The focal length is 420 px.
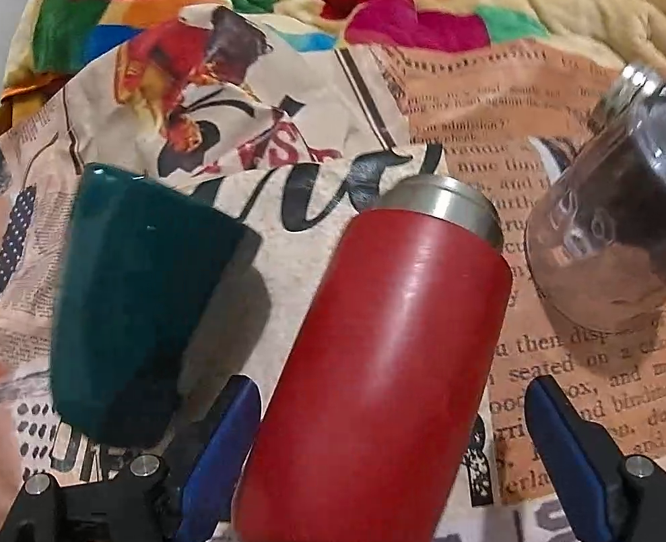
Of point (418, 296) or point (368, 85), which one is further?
point (368, 85)

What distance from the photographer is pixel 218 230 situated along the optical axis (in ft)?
0.40

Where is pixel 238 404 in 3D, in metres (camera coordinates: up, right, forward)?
(-0.031, -0.023, 0.093)

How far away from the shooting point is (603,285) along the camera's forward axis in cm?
12.9

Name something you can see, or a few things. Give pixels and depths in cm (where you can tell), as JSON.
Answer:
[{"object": "newspaper-covered table", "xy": [629, 379], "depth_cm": 14.0}, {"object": "dark green cup", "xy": [137, 298], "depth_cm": 11.3}, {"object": "clear glass cup", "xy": [629, 238]}, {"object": "red flask", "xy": [380, 393], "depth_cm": 9.0}]

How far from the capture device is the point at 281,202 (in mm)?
192

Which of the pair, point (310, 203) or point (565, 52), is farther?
point (565, 52)

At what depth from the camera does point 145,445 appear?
130 millimetres

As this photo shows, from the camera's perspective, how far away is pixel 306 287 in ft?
0.57

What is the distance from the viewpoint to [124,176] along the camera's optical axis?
10.9cm

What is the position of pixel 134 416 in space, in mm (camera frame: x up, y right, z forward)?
(-48, -68, 121)

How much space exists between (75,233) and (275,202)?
0.323 feet

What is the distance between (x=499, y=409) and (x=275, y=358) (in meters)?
0.09

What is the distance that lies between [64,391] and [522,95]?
0.38m

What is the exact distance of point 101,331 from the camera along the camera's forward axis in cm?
11.1

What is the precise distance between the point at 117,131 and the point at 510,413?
1.270 ft

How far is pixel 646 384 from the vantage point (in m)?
0.14

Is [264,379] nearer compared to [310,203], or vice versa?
[264,379]
